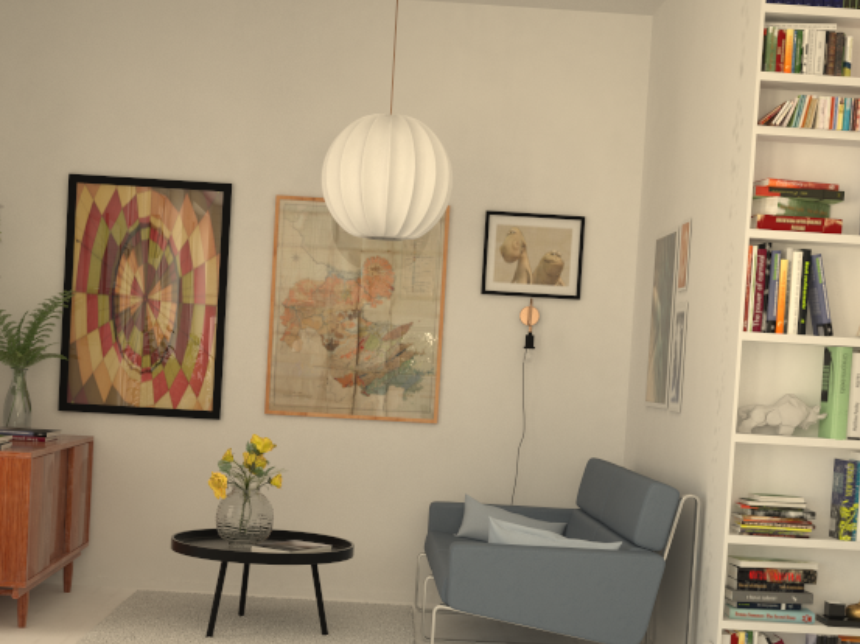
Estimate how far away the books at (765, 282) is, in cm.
491.0
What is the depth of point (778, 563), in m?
4.963
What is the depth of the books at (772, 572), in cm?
496.2
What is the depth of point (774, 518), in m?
4.925
